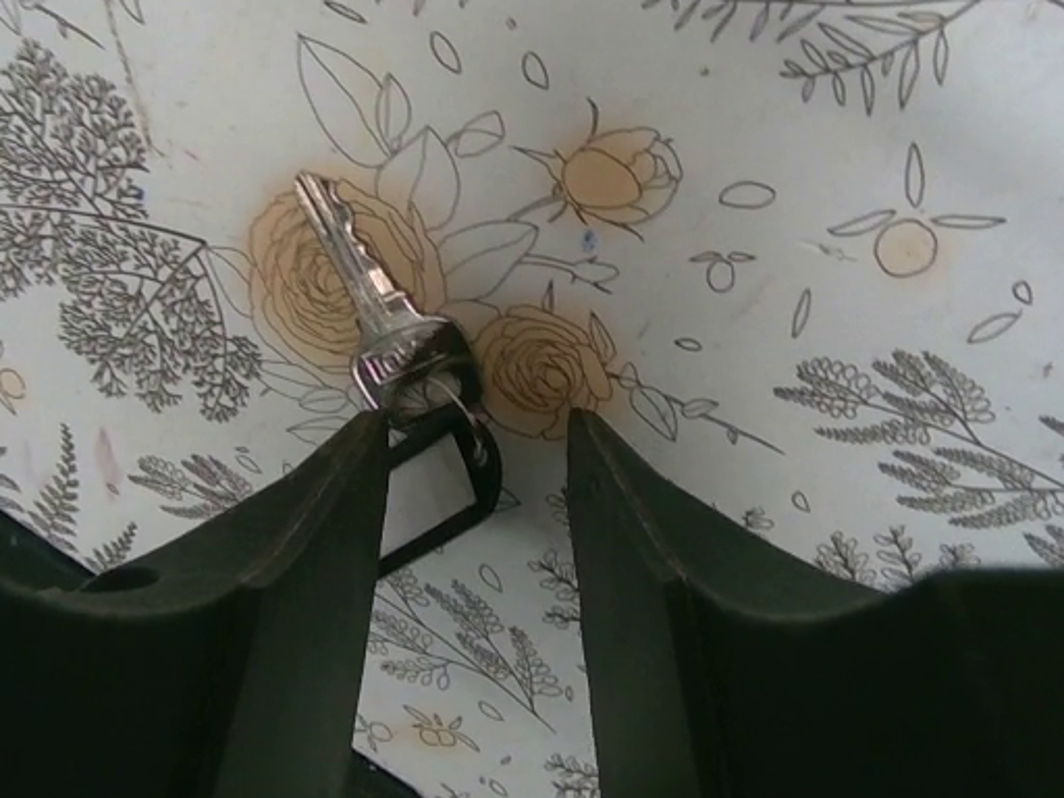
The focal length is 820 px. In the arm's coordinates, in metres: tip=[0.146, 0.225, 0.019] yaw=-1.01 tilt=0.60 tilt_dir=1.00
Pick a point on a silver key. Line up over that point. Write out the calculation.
Silver key: at (406, 350)
Going straight down, the gripper lands at: (487, 408)
Offset right in the image ~ -0.014 m
Offset up in the image ~ 0.013 m
Image right, in the arm's axes = (cos(yaw), sin(yaw)) = (cos(-1.01), sin(-1.01)) = (0.532, -0.847)
Image up, in the arm's axes = (-sin(yaw), cos(yaw)) = (0.847, 0.532)
Move = offset right * image right + offset up * image up = -0.014 * (0.532, -0.847) + 0.013 * (0.847, 0.532) = (0.004, 0.019) m
Goal = tip + move = (0.146, 0.225) + (0.004, 0.019) = (0.150, 0.244) m
Length of the move = sqrt(0.004**2 + 0.019**2) = 0.019 m
Lined up already (within 0.02 m)? 0.019 < 0.02, so yes
